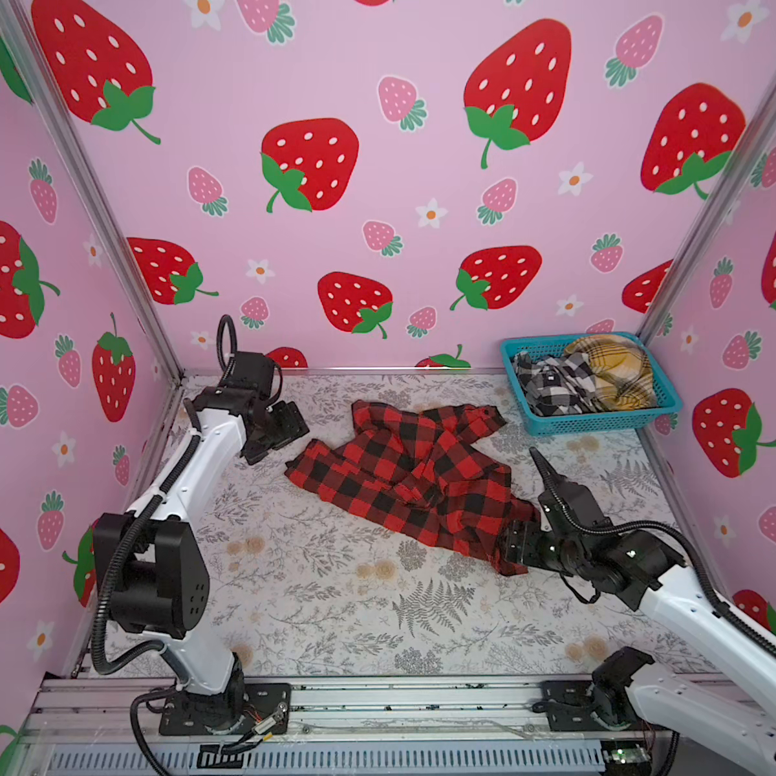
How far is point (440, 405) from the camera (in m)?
1.17
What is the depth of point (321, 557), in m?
0.92
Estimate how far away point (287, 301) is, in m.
1.11
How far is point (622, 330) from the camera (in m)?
1.18
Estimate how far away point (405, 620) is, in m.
0.85
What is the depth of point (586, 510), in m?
0.61
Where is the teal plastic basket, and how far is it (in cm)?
(571, 383), 108.3 cm
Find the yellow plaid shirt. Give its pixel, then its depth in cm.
(625, 377), 109.1 cm
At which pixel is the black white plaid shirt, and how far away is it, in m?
(553, 386), 1.066 m
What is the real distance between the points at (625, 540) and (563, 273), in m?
0.69
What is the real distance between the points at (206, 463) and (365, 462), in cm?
50.9
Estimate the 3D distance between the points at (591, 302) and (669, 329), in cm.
18.7
